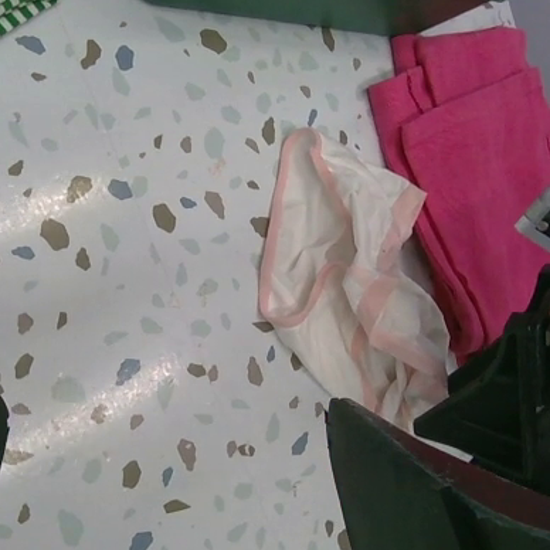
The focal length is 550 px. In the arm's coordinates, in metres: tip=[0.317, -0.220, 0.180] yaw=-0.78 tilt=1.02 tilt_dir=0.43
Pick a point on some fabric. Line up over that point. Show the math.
Fabric: pixel (339, 298)
Spot straight below the gripper: (17, 385)
Error right in the picture ≈ 0.225 m
Error up in the picture ≈ 0.060 m
Picture right, in the arm's axes = (cos(yaw), sin(yaw)) = (cos(-0.78), sin(-0.78)) = (0.711, -0.703)
Picture up, in the arm's axes = (-sin(yaw), cos(yaw)) = (0.703, 0.711)
Move = error right × picture right + error up × picture up = 0.225 × (0.711, -0.703) + 0.060 × (0.703, 0.711) = (0.202, -0.116) m
New position = tip + move = (0.317, -0.220) + (0.202, -0.116) = (0.519, -0.336) m
Distance to move = √(0.202² + (-0.116)²) = 0.233 m
Lined up to begin with (within 0.02 m)? 0.233 ≥ 0.02, so no
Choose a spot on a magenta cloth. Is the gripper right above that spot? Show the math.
Magenta cloth: pixel (468, 128)
Spot straight below the gripper: (17, 385)
Error right in the picture ≈ 0.363 m
Error up in the picture ≈ 0.213 m
Picture right, in the arm's axes = (cos(yaw), sin(yaw)) = (cos(-0.78), sin(-0.78)) = (0.711, -0.703)
Picture up, in the arm's axes = (-sin(yaw), cos(yaw)) = (0.703, 0.711)
Move = error right × picture right + error up × picture up = 0.363 × (0.711, -0.703) + 0.213 × (0.703, 0.711) = (0.408, -0.104) m
New position = tip + move = (0.317, -0.220) + (0.408, -0.104) = (0.725, -0.324) m
Distance to move = √(0.408² + (-0.104)²) = 0.421 m
Lined up (within 0.02 m)? 0.421 ≥ 0.02, so no
